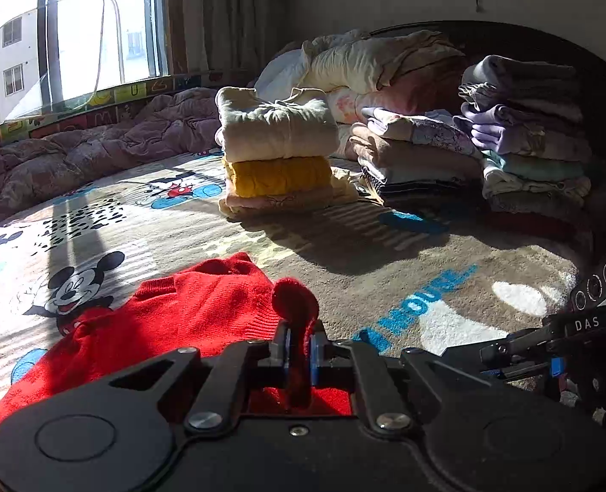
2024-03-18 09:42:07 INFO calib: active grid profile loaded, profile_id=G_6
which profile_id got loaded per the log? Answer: G_6
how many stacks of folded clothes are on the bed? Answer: three stacks
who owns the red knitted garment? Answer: Can't tell who owns it from a photo.
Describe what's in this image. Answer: A black gripper is pinching a red knitted garment on a bed covered with a cartoon-mouse blanket, with stacks of folded clothes and a bright window behind.
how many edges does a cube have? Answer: 12 edges
I want the depth gap: how far behind the red knitted sweater at <196, 316> is the plush cartoon-mouse printed blanket at <384, 252> in cm? Reply in plain English. Answer: My estimate is 13.1 cm.
Camera-to-surface at <374, 332> range in cm? Reply in plain English. Answer: Close to 31.3 cm.
What is the depth value of the surface at <305, 0> in cm? Reply in plain English. Answer: I'd say 156.4 cm.
